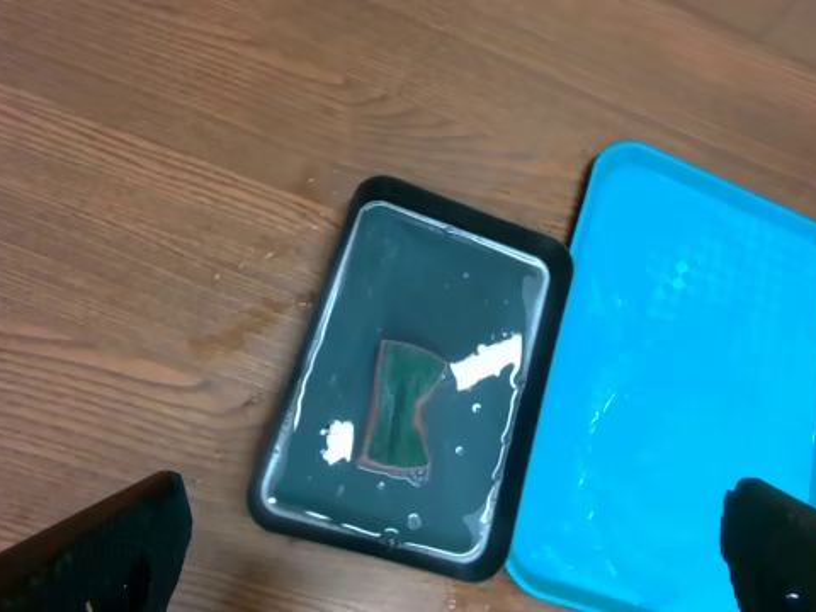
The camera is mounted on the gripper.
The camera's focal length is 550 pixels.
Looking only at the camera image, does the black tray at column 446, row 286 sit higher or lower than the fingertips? The black tray at column 446, row 286 is higher in the camera image.
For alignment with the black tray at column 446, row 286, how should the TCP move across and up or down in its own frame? You'd move 10 millimetres left and 113 millimetres down.
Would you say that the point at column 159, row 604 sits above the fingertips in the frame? No.
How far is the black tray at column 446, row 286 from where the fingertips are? It's 365 millimetres.
